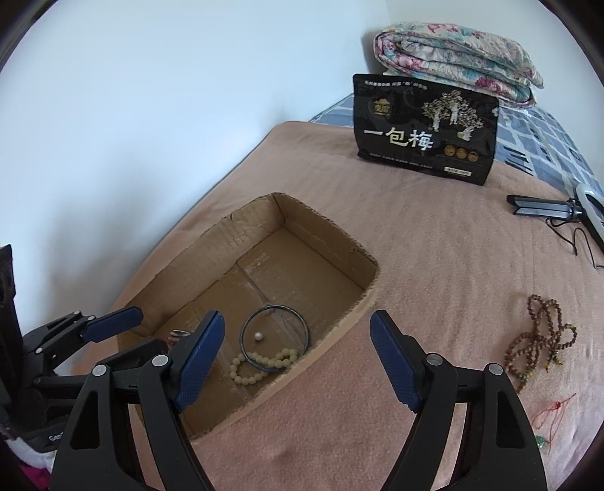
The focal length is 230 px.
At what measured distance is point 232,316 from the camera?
0.25 meters

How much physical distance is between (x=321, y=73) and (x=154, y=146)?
543 mm

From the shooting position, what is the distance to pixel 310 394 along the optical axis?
0.18 meters

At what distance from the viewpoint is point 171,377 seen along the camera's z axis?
6.5 centimetres

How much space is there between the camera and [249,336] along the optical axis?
0.23 m

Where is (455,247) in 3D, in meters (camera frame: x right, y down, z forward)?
(0.191, -0.004, 0.235)

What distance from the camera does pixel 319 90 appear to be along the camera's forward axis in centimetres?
58.3

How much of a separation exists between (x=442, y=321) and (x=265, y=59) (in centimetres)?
59.4

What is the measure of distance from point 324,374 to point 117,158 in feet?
1.35

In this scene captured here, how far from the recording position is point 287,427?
16.7 centimetres

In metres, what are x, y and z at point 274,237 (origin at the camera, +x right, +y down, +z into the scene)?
(-0.030, -0.017, 0.299)

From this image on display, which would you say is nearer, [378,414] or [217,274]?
[378,414]

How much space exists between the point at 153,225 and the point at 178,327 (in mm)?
213

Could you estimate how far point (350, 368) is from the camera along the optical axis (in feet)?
0.62

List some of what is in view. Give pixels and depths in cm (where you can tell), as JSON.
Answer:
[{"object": "wooden bead necklace", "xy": [539, 336]}, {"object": "bed", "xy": [434, 246], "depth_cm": 24.4}, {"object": "pale bead bracelet", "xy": [260, 364]}]

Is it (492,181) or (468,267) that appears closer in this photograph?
(468,267)

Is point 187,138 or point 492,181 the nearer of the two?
point 492,181

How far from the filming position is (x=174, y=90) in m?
0.29
